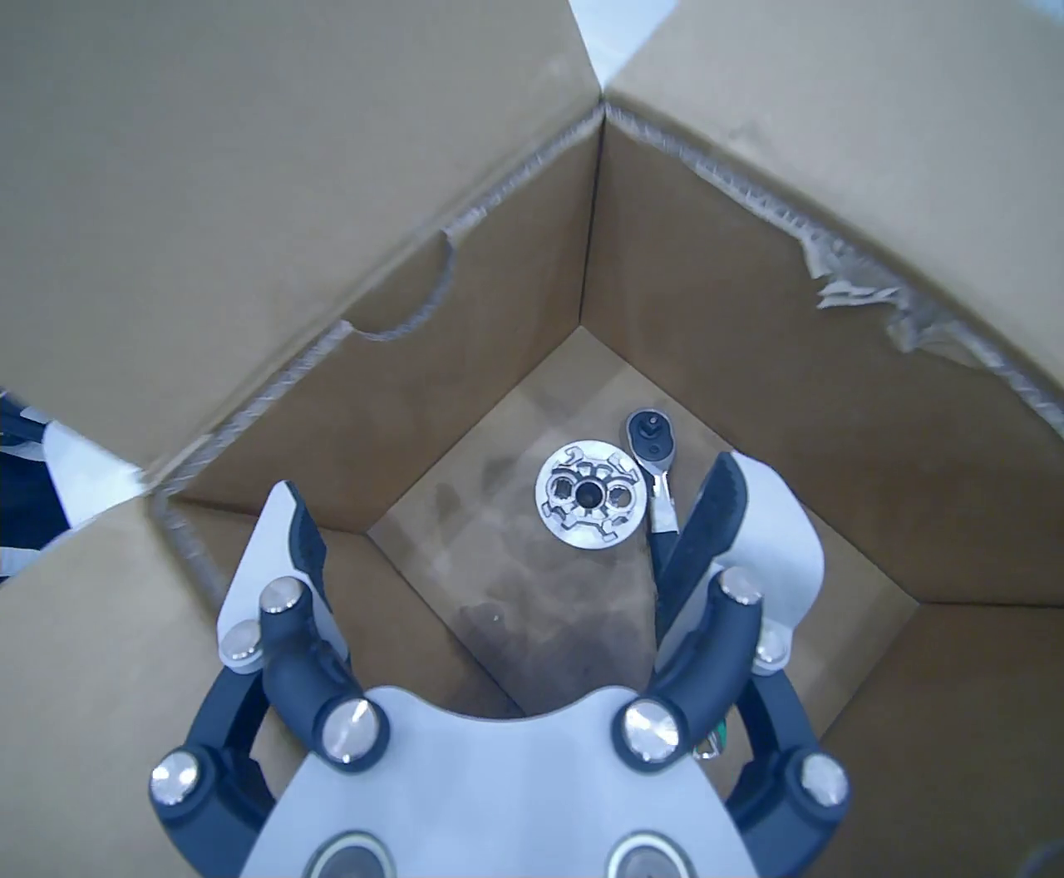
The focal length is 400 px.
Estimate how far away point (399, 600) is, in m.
0.23
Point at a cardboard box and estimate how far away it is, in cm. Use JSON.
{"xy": [367, 254], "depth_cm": 13.8}
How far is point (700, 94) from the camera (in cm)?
13.9
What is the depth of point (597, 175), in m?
0.18
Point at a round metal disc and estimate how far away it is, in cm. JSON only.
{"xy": [588, 485], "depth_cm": 22.1}
